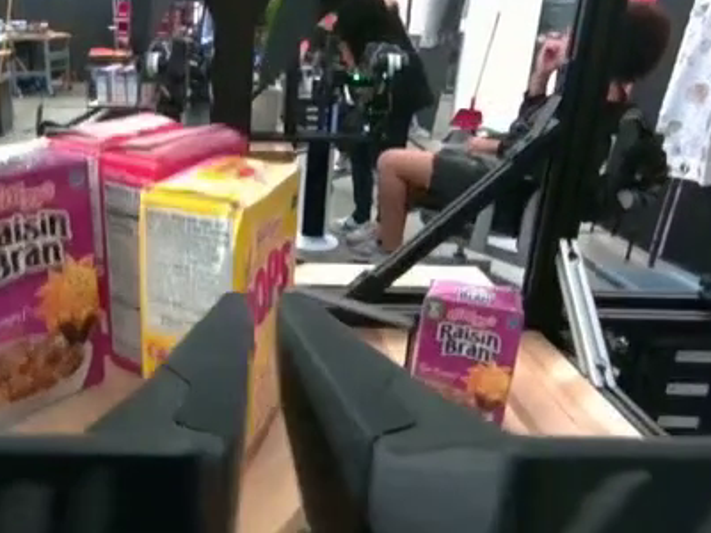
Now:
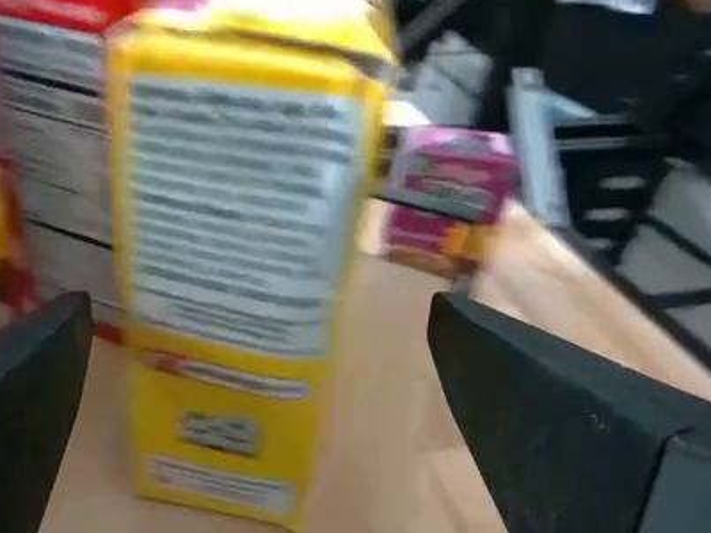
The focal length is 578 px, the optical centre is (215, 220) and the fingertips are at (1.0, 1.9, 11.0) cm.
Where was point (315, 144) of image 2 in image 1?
[216, 237]
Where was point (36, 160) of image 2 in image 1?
[118, 260]
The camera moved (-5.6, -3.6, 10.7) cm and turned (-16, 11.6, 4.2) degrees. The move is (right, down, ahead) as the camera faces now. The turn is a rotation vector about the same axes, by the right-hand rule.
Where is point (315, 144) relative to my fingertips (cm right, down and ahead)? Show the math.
Match in image 1: (216, 237)
Lens distortion: small
Without the rotation = (216, 237) rotated by (16, -11.6, -4.2) degrees = (90, 75)
Disparity in x = 90 - 315 = -225 px
Pixels from centre = 90 - 215 = -125 px
Depth = (focal length * move right - pixels from centre * move ahead) / disparity = (578 * (-5.6) - (-125) * 10.7) / (-225) = (-3236.8 - (-1337.5)) / (-225) = -1899.3 / (-225) = 8.4 cm
Right of the camera = (x - centre x) * depth / focal length = (315 - 215) * 8.4 / 578 = 1.5 cm
Down from the camera = (y - centre y) * depth / focal length = (144 - 220) * 8.4 / 578 = -1.1 cm
Offset = (right, down, depth) - fingertips = (1.5, -1.1, 8.4) - (1.0, 1.9, 11.0) = (0.5, -3.0, -2.6) cm
Between the fingers? no
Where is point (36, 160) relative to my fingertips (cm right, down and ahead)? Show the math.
Match in image 1: (118, 260)
Lens distortion: small
Without the rotation = (118, 260) rotated by (16, -11.6, -4.2) degrees = (-15, 106)
Disparity in y = 106 - 160 = -54 px
Pixels from centre = 106 - 220 = -114 px
Depth = (focal length * move down - pixels from centre * move ahead) / disparity = (578 * (-3.6) - (-114) * 10.7) / (-54) = (-2080.8 - (-1219.8)) / (-54) = -861 / (-54) = 15.9 cm
Right of the camera = (x - centre x) * depth / focal length = (36 - 215) * 15.9 / 578 = -4.9 cm
Down from the camera = (y - centre y) * depth / focal length = (160 - 220) * 15.9 / 578 = -1.7 cm
Offset = (right, down, depth) - fingertips = (-4.9, -1.7, 15.9) - (1.0, 1.9, 11.0) = (-5.9, -3.6, 4.9) cm
Between the fingers? no
